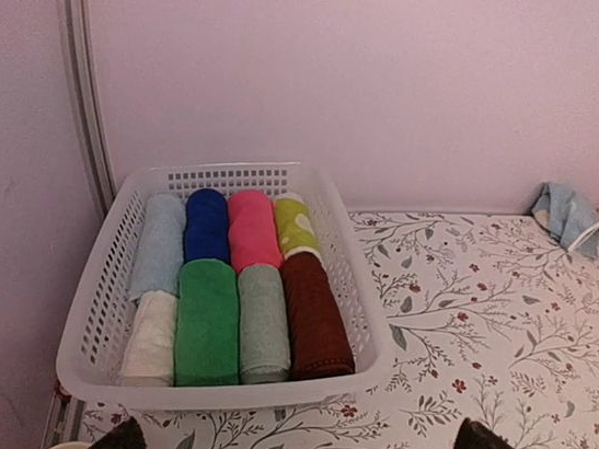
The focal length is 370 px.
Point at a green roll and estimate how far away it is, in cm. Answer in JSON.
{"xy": [206, 356], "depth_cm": 29.9}
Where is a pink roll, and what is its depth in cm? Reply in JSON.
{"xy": [250, 207], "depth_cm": 46.4}
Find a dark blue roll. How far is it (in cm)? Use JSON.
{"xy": [206, 241], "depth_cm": 40.7}
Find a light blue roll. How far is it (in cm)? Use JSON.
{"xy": [160, 251], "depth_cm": 39.2}
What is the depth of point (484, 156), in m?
0.581
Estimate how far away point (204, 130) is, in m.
0.504
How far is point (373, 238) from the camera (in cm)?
55.0
